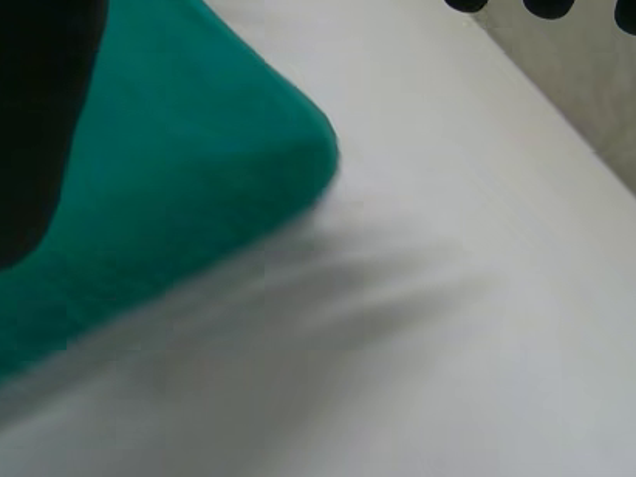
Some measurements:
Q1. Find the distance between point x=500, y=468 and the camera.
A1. 25.0 cm

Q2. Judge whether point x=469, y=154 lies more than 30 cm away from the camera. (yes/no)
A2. Yes

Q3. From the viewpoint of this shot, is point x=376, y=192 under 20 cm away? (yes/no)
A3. No

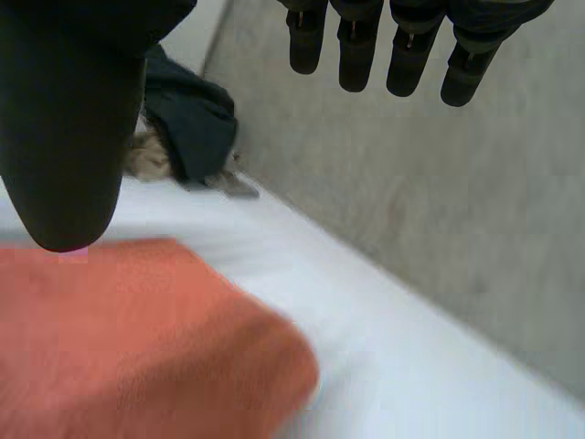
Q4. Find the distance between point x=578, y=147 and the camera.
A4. 52.1 cm

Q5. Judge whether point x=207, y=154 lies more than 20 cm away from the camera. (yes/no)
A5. Yes

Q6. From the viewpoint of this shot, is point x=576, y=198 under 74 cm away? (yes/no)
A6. Yes

